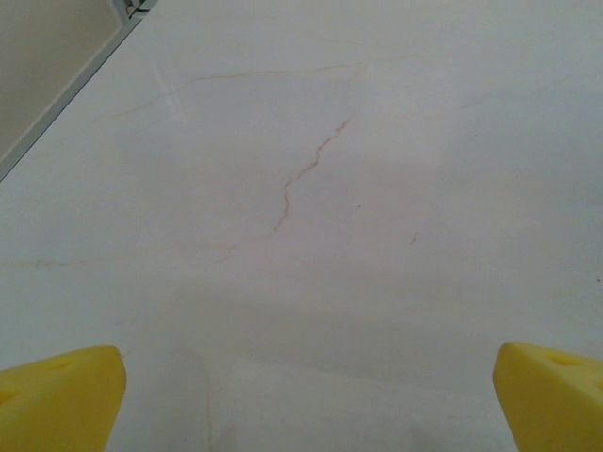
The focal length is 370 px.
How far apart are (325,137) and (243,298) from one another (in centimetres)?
11.6

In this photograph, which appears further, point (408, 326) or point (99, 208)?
point (99, 208)

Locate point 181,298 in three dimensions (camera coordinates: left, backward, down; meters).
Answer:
(0.057, -0.175, 0.035)

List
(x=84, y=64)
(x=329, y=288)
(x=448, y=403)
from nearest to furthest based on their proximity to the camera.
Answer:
(x=448, y=403), (x=329, y=288), (x=84, y=64)

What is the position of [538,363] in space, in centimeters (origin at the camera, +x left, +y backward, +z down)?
(-5.0, -7.7, 2.9)

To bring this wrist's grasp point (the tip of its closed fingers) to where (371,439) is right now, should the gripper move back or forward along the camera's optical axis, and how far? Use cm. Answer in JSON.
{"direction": "forward", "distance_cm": 4.3}

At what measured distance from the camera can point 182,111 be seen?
0.26 meters

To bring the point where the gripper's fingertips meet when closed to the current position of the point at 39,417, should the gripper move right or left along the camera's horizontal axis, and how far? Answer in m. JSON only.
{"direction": "left", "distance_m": 0.050}

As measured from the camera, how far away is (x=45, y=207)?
21.5cm

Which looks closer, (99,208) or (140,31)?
(99,208)

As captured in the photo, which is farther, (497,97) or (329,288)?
(497,97)

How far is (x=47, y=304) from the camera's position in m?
0.18

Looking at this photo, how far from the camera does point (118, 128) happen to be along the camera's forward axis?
25.3 cm

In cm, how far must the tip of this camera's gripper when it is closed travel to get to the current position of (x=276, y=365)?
6.6

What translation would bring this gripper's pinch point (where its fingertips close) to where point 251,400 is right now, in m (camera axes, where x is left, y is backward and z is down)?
(0.022, -0.054, 0.035)

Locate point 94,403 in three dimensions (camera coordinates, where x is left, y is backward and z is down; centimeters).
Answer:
(4.7, -8.3, 4.0)

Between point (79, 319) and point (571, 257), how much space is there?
23.4 centimetres

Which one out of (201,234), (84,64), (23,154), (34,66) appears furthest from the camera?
(84,64)

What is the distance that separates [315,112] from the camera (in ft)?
0.82

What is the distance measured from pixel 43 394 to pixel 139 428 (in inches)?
3.57

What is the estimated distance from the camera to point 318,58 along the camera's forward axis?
11.31 inches

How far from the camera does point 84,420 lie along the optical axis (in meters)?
0.08

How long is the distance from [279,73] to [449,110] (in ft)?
0.41

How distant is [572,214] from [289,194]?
0.15m

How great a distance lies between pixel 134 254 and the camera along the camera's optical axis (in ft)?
0.63

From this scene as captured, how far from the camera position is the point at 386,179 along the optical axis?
0.690 feet

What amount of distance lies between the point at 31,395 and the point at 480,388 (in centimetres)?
14.6
